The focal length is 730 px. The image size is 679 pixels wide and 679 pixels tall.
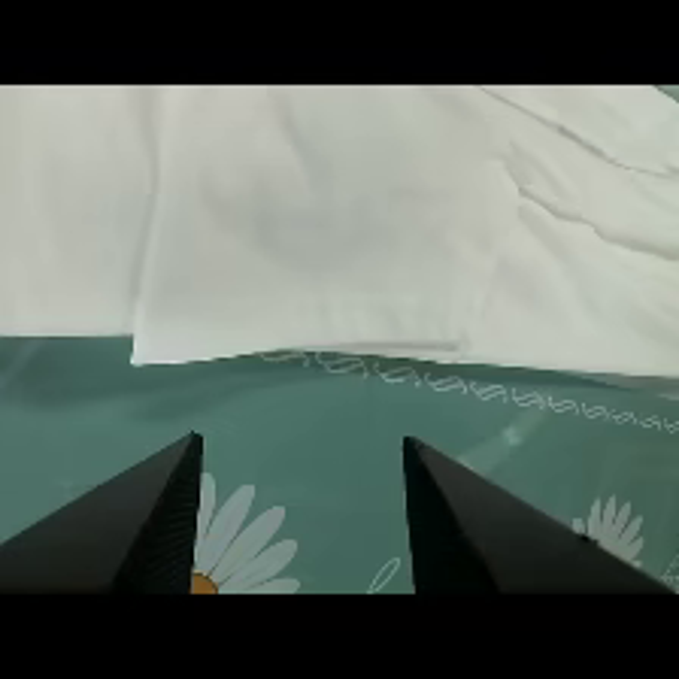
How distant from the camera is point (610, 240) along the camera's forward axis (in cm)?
42.5

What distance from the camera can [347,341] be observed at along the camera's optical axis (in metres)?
0.321

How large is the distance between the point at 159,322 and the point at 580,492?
30.4 cm

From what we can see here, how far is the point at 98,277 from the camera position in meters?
0.252

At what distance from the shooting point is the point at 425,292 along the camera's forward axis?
344 mm

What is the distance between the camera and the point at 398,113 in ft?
1.037

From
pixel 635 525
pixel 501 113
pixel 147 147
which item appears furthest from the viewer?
pixel 635 525

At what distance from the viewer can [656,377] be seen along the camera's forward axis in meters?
0.482

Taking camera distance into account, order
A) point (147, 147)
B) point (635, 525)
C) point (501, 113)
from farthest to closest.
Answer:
1. point (635, 525)
2. point (501, 113)
3. point (147, 147)

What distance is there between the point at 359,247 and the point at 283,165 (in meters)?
0.051

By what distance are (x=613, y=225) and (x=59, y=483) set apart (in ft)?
1.097

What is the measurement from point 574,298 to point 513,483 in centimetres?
11.1

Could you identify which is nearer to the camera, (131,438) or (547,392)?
(131,438)

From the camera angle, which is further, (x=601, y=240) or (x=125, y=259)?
(x=601, y=240)

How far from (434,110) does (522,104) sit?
0.061 m

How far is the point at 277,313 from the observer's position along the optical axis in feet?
0.976

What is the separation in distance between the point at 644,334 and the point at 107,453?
351 mm

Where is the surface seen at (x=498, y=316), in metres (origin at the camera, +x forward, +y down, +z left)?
(0.378, -0.018, -0.095)

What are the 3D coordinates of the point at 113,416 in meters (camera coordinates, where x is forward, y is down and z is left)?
(0.263, 0.024, 0.073)

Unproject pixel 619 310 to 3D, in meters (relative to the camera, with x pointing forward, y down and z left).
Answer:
(0.443, -0.025, -0.185)

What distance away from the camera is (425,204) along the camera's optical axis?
1.097 ft

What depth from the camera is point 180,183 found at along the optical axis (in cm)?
26.3
